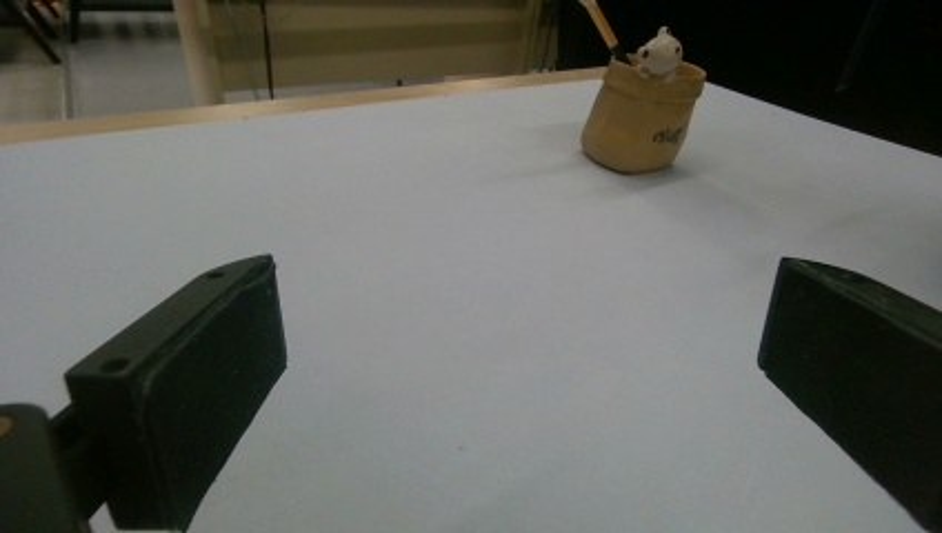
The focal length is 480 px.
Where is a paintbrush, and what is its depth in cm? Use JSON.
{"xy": [616, 49], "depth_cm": 36.5}
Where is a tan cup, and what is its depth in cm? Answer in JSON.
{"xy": [643, 109], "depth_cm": 36.0}
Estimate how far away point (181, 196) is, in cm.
29.3
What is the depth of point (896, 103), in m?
0.811
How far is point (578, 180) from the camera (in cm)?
37.1
